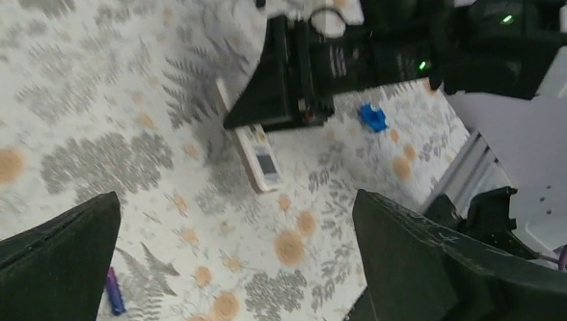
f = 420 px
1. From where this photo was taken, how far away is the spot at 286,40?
I'd say 15.2 inches.
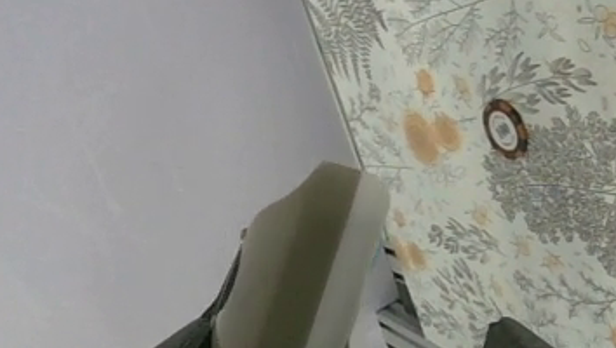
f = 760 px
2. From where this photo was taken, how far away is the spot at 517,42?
I'd say 17.0 inches.
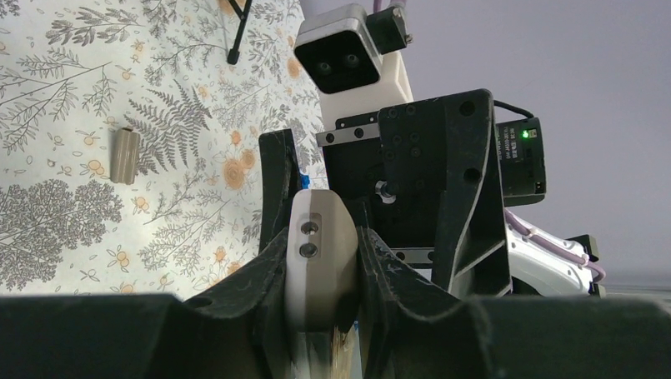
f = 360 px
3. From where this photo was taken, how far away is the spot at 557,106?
I'd say 26.7 inches.
